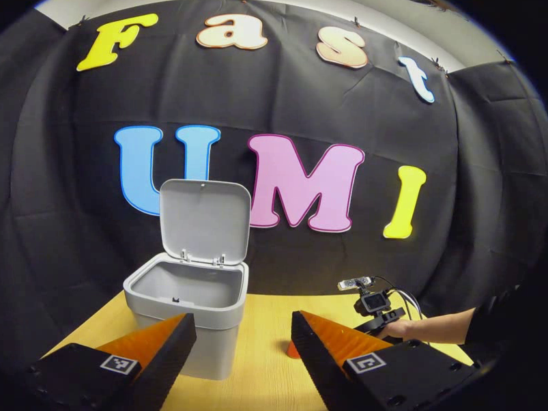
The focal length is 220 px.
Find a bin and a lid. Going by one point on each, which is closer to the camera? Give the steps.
Bin: pixel (193, 277), depth ≈ 48.6 cm
Lid: pixel (203, 205), depth ≈ 43.0 cm
Depths: 43.0 < 48.6
Closer to the camera: lid
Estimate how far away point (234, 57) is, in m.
0.512
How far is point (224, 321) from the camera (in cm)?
28.4
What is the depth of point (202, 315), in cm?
28.1
